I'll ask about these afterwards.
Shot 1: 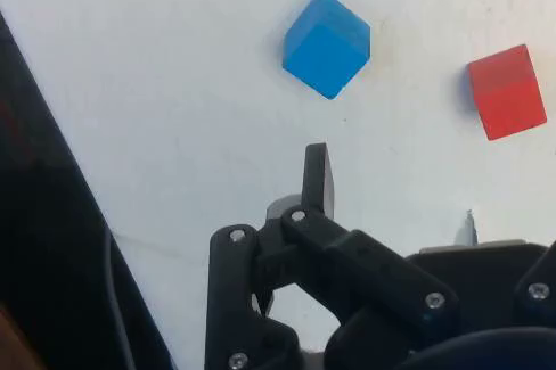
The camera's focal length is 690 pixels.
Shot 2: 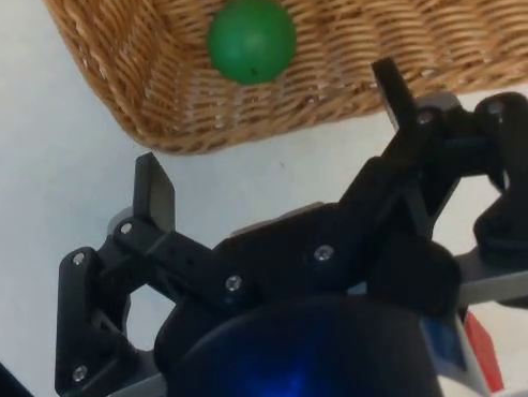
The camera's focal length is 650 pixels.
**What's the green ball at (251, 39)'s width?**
0.043m

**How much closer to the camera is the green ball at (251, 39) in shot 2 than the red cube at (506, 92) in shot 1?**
0.238m

